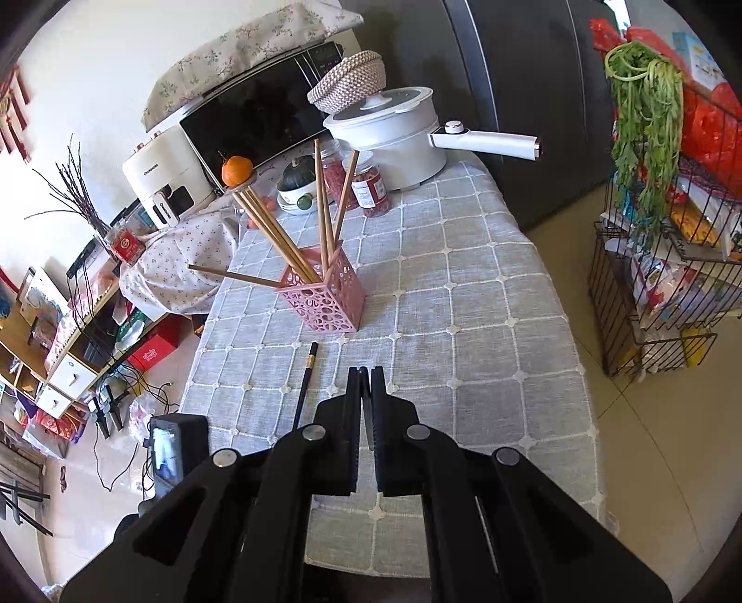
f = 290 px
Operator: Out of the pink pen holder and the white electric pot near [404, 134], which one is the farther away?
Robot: Measured from the camera, the farther of the pink pen holder and the white electric pot near [404, 134] is the white electric pot.
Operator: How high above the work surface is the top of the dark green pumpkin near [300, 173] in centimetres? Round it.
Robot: Measured up from the work surface, the highest point of the dark green pumpkin near [300, 173] is at 12 centimeters.
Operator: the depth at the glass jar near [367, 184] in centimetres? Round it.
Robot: The estimated depth of the glass jar near [367, 184] from the camera is 48 centimeters.
